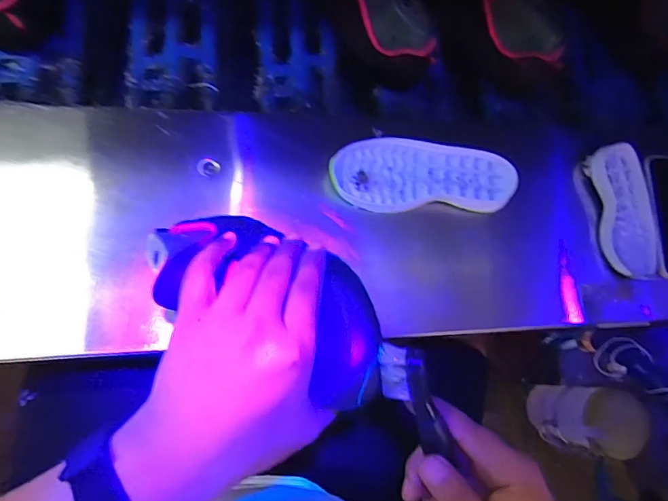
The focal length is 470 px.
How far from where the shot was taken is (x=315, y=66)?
0.58 metres

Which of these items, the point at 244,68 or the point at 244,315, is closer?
the point at 244,315

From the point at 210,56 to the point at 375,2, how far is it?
20.2 cm

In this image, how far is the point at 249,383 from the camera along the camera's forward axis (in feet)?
0.83

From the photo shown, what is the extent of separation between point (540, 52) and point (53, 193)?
55.5 cm

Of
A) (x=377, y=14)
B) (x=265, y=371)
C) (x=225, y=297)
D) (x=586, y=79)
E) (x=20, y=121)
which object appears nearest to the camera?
(x=265, y=371)

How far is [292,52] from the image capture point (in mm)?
581

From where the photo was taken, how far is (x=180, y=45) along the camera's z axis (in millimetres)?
561

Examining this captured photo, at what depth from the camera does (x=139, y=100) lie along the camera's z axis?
535 millimetres

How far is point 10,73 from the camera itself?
1.695 ft

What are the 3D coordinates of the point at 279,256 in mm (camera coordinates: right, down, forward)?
(-35, 4, 313)

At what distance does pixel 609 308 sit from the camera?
53.6 cm

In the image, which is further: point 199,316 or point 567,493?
point 567,493

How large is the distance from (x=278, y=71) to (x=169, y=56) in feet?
0.41

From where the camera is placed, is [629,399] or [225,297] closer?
[225,297]

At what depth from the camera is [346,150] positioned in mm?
508

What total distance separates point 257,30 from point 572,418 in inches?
23.97

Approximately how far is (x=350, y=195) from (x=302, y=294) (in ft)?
0.75

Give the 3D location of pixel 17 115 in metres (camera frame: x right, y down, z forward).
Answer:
(-0.304, -0.130, 0.473)

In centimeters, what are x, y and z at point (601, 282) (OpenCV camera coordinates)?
(31.8, 3.8, 54.6)

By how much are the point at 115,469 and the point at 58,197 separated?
343 millimetres

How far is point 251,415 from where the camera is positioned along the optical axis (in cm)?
25.2

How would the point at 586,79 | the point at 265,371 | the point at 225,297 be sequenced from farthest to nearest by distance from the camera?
the point at 586,79 > the point at 225,297 > the point at 265,371
